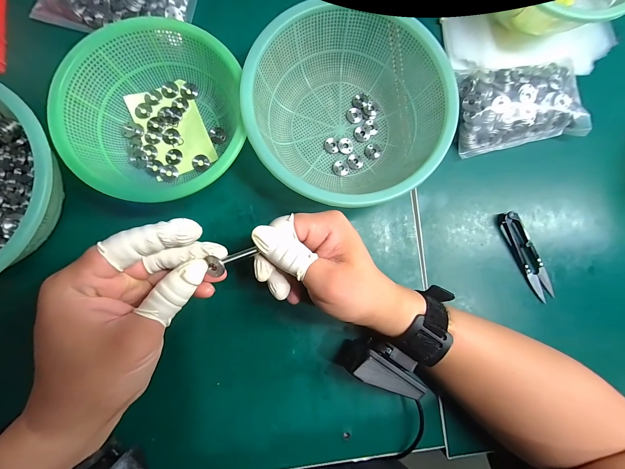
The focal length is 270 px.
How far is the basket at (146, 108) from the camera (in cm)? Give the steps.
Endpoints: (46, 108), (240, 110)
Real size ≈ 18.2 cm
Apparent size = √((240 − 46)² + (110 − 108)²) = 194 px
Depth = focal length × real size / apparent size = 270 × 18.2 / 194 = 25.3 cm
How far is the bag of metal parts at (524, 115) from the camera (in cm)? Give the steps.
Endpoints: (458, 138), (590, 115)
Real size ≈ 14.9 cm
Apparent size = √((590 − 458)² + (138 − 115)²) = 134 px
Depth = focal length × real size / apparent size = 270 × 14.9 / 134 = 30.0 cm
